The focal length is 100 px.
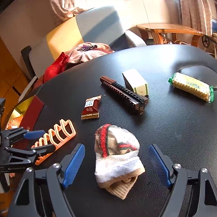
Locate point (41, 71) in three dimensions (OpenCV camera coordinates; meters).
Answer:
(-0.810, -0.464, 0.994)

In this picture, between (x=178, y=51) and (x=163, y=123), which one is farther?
(x=178, y=51)

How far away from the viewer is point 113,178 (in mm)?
92

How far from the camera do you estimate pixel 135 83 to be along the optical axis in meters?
0.19

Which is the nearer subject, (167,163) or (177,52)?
(167,163)

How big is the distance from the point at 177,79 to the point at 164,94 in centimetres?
4.7

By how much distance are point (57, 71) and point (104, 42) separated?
487mm

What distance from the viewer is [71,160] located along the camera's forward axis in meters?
0.08

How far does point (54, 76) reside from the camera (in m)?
0.51

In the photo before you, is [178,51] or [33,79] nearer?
[178,51]

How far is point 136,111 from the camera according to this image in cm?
17.3

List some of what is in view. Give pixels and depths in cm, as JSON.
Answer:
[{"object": "rolled sock", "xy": [116, 157], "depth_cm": 10.5}, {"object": "small green-and-white box", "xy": [135, 82], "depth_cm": 18.8}, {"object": "brown chocolate wrapper", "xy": [91, 108], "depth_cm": 20.5}, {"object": "long dark brick-built bar", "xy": [125, 95], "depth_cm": 18.2}]

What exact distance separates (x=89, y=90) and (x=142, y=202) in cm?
27.4

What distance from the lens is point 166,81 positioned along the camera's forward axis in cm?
20.6

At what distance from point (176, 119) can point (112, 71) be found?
0.753 feet

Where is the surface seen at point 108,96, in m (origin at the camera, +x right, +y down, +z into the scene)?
(-0.001, -0.029, 0.237)

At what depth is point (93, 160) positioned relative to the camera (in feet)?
0.50

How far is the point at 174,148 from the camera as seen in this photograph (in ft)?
0.39
